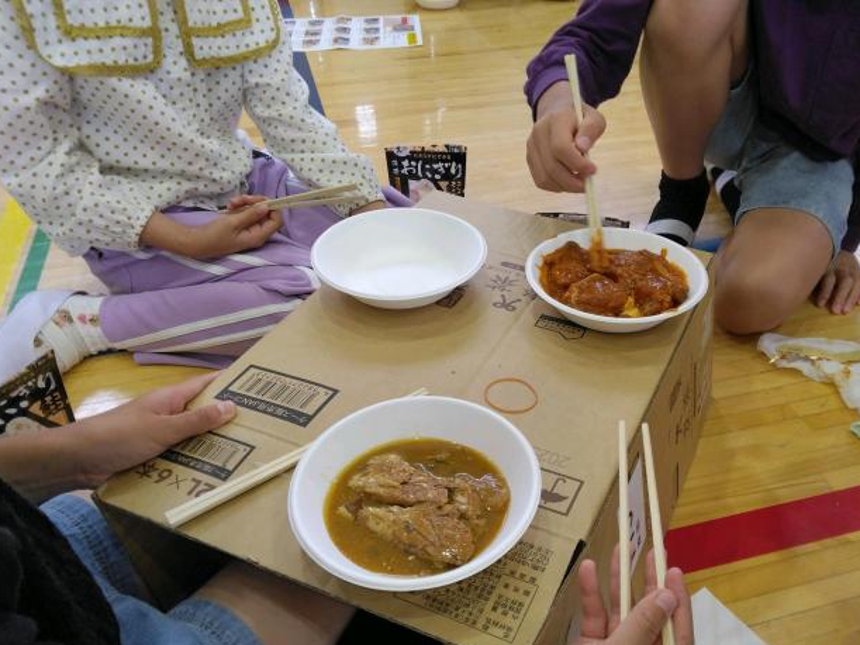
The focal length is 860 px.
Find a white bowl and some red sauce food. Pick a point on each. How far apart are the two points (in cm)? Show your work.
White bowl: at (408, 427), depth ≈ 59.1 cm
Red sauce food: at (614, 280), depth ≈ 71.0 cm
Offset in the image plane ≈ 19.6 cm
Depth offset = 71.0 − 59.1 = 11.9 cm
Total distance = √(offset in the image plane² + depth offset²) = √(19.6² + 11.9²) = 22.9 cm
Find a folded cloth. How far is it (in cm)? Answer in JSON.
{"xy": [846, 376], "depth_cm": 93.1}
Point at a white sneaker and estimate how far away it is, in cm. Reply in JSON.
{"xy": [17, 338], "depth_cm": 91.5}
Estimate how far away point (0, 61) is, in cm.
77.7
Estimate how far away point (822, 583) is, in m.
0.76
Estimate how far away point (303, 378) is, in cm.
64.7
